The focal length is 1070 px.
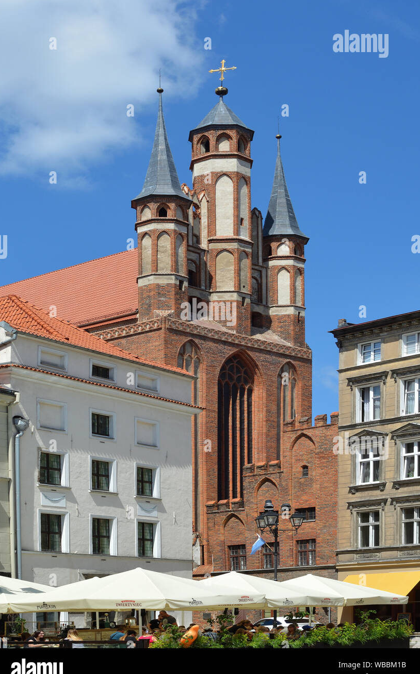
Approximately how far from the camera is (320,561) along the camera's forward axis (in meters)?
43.8

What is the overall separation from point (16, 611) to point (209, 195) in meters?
42.4

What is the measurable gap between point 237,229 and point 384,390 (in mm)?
20826

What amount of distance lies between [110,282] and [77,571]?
3352 cm

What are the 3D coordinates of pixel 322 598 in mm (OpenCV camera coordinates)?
(2544, 5915, 24196)

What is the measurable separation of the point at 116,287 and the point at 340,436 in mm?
22352

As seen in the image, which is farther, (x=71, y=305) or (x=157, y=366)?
(x=71, y=305)

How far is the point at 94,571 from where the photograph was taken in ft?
108

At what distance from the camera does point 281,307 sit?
62.3 m

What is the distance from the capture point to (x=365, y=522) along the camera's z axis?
42608mm

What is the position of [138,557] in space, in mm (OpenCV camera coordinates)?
(-2319, 7115, 34533)

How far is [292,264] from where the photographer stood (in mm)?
62723

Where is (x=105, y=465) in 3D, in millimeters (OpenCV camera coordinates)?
(-3357, 4128, 34436)

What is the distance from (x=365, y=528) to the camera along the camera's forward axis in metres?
42.5

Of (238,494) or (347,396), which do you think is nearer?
(347,396)

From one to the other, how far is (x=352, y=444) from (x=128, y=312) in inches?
736

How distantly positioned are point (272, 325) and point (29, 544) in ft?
110

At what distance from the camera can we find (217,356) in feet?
190

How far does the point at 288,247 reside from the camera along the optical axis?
6288 cm

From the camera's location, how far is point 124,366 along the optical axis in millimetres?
36153

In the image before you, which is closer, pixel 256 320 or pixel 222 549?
pixel 222 549
